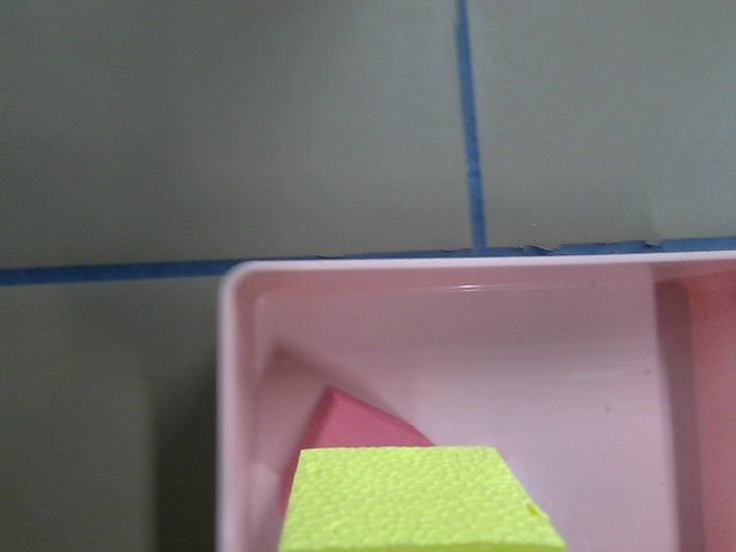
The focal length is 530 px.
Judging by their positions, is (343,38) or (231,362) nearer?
(231,362)

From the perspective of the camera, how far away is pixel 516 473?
0.350 meters

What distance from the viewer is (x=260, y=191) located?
338 mm

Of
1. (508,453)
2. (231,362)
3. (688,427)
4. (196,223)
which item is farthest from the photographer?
(688,427)

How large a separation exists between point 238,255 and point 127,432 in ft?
0.401

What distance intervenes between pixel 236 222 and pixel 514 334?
196 mm

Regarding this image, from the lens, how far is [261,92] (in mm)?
343

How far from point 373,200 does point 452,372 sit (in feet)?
0.404

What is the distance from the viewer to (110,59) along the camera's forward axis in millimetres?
327

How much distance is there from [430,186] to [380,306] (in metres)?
0.088

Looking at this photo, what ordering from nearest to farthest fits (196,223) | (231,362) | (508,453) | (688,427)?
(231,362) < (196,223) < (508,453) < (688,427)

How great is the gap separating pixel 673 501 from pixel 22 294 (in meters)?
0.440

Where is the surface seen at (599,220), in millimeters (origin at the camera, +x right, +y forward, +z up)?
(164, 379, 42)

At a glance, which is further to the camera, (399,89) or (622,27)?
(622,27)

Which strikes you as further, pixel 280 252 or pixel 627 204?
pixel 627 204

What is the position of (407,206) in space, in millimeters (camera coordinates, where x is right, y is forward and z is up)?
(26, 354, 48)

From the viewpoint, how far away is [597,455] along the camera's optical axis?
362mm

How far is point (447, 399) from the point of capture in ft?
1.136

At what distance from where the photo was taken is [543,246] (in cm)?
36.9

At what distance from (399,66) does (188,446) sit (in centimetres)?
27.8

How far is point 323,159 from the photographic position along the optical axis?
0.347 meters

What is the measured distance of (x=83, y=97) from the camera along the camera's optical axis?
0.322 metres

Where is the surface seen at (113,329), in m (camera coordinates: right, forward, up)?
(-0.150, 0.315, -0.030)
